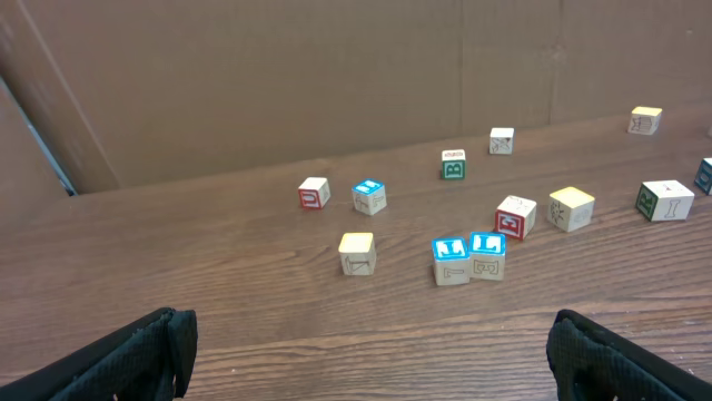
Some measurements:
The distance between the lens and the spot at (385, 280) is 0.343 meters.
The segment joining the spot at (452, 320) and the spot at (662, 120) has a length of 0.508 meters.
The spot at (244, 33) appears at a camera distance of 0.545 meters.
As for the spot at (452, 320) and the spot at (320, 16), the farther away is the spot at (320, 16).
